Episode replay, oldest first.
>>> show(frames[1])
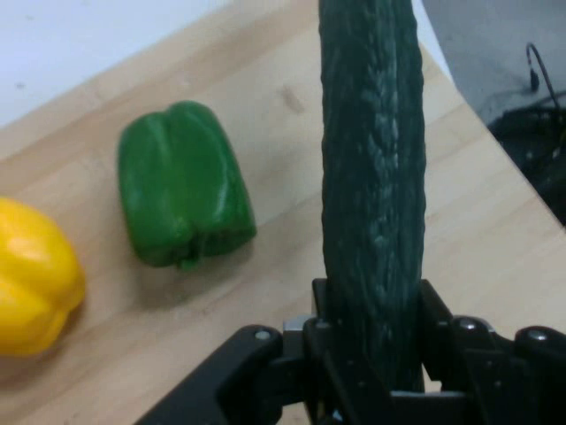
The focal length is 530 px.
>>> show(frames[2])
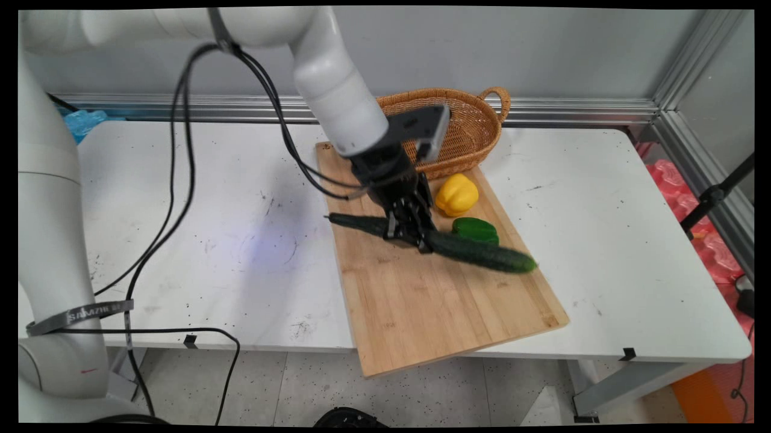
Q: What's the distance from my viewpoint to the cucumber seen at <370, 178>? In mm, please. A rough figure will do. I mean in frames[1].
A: ~157 mm.
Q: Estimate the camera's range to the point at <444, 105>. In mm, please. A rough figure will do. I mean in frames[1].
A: ~342 mm.
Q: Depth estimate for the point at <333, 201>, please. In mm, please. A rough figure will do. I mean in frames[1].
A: ~163 mm.
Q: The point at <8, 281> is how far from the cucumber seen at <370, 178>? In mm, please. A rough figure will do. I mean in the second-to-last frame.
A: ~185 mm.
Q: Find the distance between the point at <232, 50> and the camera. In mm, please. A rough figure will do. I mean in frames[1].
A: ~350 mm.
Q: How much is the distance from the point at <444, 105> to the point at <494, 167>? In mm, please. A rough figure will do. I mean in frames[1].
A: ~50 mm.
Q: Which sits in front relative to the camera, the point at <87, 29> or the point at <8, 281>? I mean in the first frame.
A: The point at <8, 281>.
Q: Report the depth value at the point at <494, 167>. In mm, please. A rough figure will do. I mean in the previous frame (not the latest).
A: ~334 mm.
